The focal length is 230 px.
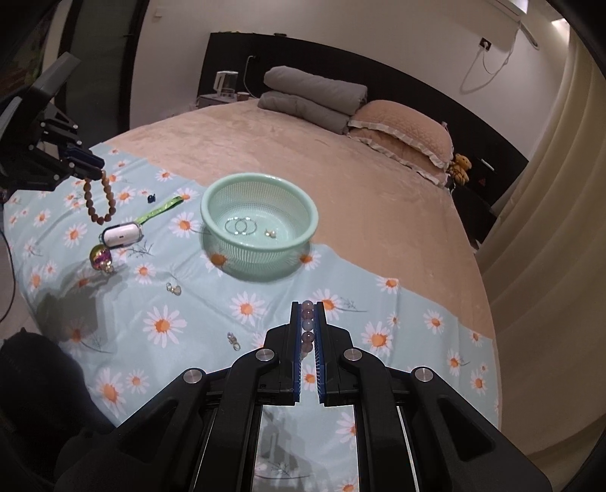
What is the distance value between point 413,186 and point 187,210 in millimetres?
968

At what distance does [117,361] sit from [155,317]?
9.2cm

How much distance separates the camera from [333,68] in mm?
1352

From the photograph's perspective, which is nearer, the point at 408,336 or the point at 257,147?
the point at 408,336

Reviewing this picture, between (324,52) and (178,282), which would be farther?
(324,52)

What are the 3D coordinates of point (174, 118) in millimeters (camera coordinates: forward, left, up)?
(837, 598, 622)

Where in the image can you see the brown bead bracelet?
(99, 198)

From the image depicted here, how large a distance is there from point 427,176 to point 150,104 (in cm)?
225.3

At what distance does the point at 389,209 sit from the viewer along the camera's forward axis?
71.2 cm

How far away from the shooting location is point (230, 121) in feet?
3.08

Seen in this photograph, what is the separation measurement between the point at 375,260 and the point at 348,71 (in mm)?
1608

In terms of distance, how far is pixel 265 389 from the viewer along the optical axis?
6.6 cm

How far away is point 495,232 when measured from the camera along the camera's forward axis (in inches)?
46.15

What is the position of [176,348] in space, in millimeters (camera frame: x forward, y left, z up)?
(258, 167, -129)

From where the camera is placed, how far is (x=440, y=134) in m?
1.12

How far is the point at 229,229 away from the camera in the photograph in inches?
17.31

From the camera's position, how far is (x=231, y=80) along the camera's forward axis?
1445mm

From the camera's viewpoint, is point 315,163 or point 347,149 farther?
point 347,149
